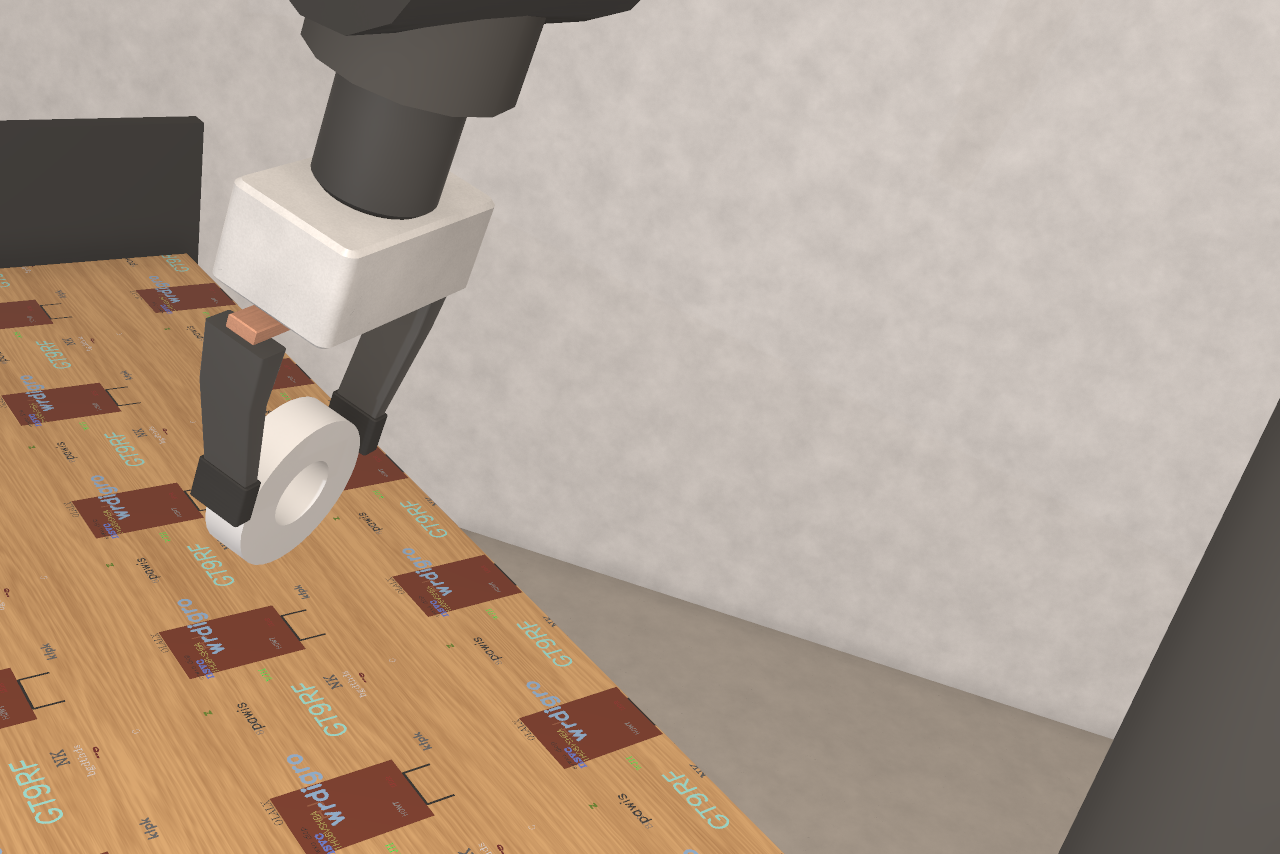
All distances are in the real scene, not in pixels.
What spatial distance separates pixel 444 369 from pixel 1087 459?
1.137 meters

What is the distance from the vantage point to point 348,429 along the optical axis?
1.990 ft

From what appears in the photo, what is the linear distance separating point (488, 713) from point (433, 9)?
1.836ft

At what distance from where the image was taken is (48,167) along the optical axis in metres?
1.316

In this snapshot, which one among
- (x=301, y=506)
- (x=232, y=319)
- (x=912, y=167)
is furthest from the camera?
(x=912, y=167)

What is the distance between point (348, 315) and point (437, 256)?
5.0cm

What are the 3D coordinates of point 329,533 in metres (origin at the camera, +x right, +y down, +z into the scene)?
(-0.225, 0.077, 1.049)

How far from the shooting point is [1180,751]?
1.094 ft

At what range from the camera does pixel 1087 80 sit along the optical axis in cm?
213.6

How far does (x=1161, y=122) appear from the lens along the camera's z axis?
2.130m

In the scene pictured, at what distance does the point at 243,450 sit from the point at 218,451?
0.056 ft

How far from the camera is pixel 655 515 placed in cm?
264.7

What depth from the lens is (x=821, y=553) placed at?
258.0 cm

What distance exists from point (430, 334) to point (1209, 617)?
236.9cm

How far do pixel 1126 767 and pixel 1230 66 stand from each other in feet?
6.438

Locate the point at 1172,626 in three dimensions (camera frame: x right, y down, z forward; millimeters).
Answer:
(127, 48, 347)

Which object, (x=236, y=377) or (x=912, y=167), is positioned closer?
(x=236, y=377)

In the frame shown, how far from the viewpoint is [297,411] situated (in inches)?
23.09

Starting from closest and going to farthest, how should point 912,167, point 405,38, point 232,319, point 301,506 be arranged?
1. point 405,38
2. point 232,319
3. point 301,506
4. point 912,167

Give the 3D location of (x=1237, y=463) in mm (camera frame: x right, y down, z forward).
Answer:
(949, 58, 2301)

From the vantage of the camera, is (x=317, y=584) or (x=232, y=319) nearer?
(x=232, y=319)

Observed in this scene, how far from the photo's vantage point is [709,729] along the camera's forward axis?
238.2 centimetres
